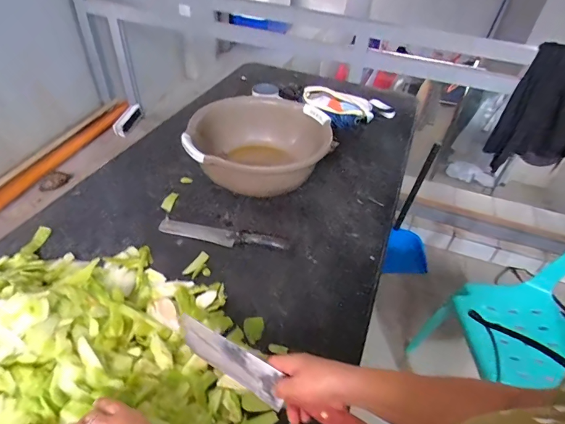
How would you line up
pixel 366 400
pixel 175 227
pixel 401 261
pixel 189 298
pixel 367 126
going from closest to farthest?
pixel 366 400 → pixel 189 298 → pixel 175 227 → pixel 367 126 → pixel 401 261

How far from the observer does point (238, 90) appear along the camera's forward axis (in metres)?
1.373

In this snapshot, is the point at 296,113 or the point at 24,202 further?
the point at 24,202

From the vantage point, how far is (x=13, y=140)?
179.7cm

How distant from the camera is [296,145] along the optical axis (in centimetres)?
106.3

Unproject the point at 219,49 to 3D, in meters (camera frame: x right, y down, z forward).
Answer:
(-0.442, -1.146, 2.546)

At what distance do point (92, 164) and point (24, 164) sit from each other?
521 millimetres

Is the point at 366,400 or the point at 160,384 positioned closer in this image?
the point at 366,400

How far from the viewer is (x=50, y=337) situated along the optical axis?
50.8cm

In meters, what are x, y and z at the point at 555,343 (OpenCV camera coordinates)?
(0.834, 0.401, 1.096)

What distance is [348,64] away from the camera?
1578 millimetres

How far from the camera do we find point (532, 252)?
172.2 centimetres

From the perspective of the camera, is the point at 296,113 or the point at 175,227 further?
the point at 296,113

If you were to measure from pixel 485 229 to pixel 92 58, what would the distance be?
6.954 feet

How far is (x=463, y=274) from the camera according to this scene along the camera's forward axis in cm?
183.7

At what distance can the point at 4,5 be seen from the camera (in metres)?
1.563

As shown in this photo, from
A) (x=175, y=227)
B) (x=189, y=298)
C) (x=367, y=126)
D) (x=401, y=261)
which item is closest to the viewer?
(x=189, y=298)

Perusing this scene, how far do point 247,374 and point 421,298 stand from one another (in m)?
1.537

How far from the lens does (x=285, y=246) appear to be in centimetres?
75.3

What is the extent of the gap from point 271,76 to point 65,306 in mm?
1126

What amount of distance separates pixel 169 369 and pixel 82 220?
0.440 meters

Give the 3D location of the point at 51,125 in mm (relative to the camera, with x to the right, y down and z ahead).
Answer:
(-1202, -450, 1872)

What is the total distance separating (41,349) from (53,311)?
57mm
